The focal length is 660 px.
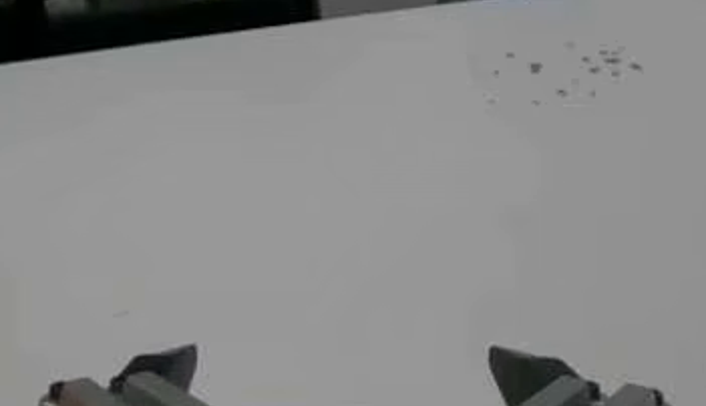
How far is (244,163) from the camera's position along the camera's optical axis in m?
0.45

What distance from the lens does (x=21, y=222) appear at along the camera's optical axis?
17.04 inches

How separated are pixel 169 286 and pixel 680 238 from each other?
0.889ft

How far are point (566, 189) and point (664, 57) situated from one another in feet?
0.58

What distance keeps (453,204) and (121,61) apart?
1.303 ft

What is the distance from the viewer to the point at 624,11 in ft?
1.83

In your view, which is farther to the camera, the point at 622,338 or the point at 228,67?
the point at 228,67

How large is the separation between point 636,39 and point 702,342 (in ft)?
0.98

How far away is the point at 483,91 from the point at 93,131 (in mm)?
307

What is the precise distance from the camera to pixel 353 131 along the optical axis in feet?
1.53

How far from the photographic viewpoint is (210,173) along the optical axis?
44.7cm

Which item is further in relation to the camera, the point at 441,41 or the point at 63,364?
the point at 441,41

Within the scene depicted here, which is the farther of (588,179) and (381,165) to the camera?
(381,165)

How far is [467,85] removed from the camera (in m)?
0.50

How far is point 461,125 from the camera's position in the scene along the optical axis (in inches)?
17.88

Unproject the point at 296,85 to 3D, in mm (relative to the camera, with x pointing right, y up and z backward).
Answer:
(-46, 96, -534)

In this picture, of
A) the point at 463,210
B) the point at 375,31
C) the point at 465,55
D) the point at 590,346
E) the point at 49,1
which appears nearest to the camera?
the point at 590,346

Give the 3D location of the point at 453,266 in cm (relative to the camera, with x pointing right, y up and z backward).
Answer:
(5.2, -3.3, -34.8)

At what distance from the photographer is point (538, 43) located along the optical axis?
534 mm

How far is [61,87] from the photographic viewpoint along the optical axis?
1.956 ft

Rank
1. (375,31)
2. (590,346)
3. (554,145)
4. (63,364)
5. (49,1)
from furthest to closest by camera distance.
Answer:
(49,1) → (375,31) → (554,145) → (63,364) → (590,346)

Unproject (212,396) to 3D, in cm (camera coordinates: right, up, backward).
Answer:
(-6.5, -8.9, -30.0)

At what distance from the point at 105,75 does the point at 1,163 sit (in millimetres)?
145
